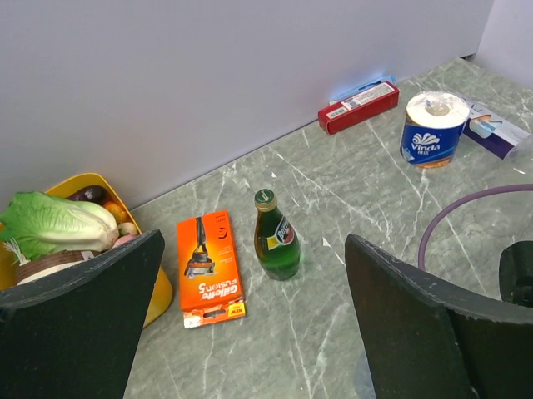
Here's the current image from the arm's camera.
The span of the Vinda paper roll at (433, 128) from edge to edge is 9.8 cm.
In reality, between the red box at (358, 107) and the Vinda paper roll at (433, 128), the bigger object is the red box.
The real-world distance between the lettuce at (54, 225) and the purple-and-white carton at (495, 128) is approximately 79.0 cm.
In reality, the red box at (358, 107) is 6.2 cm wide.
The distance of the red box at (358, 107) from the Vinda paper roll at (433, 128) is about 19.6 cm.
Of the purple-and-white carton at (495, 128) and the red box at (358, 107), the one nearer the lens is the purple-and-white carton.
